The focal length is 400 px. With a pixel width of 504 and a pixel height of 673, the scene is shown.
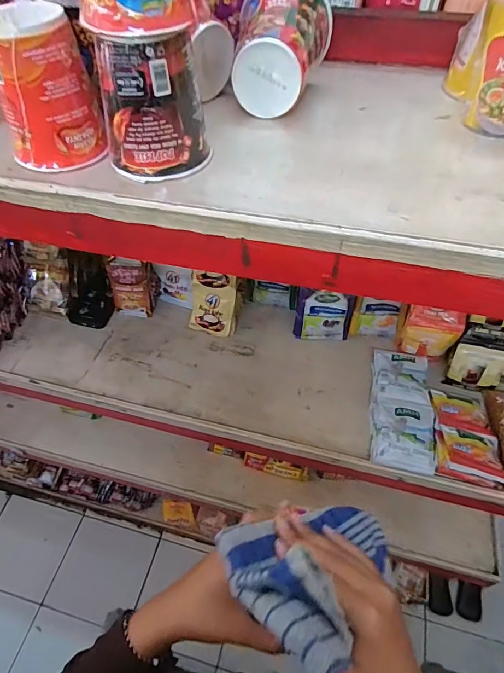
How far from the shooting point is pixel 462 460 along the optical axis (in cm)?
57.2

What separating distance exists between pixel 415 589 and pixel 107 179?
4.476 feet

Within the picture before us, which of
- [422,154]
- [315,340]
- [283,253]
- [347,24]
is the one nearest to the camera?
[283,253]

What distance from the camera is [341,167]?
1.416 ft

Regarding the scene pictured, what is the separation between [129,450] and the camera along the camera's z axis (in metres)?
1.059

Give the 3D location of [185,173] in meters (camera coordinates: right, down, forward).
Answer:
(-0.066, -0.155, 0.407)

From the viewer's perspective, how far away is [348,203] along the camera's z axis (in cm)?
38.4

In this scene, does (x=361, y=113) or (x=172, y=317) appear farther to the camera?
(x=172, y=317)

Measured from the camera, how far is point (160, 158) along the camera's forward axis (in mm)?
395

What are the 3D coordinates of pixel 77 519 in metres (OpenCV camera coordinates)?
(-0.656, 0.688, 1.424)

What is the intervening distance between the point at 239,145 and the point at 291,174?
0.258ft

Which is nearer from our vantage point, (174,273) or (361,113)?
(361,113)

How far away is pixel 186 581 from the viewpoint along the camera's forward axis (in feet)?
1.136

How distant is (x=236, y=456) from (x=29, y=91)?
0.852m

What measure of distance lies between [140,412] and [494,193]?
0.562m

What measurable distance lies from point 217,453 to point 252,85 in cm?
80.8

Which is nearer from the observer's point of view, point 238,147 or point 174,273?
point 238,147

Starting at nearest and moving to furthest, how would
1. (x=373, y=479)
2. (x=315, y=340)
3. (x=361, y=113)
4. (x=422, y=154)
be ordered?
(x=422, y=154), (x=361, y=113), (x=373, y=479), (x=315, y=340)

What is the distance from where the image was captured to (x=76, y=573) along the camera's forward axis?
1.393m

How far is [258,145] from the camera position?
462mm

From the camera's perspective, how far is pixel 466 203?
0.383m

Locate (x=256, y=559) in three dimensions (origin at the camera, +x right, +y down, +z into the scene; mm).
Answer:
(3, 172, 296)

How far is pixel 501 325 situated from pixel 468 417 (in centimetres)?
15.0
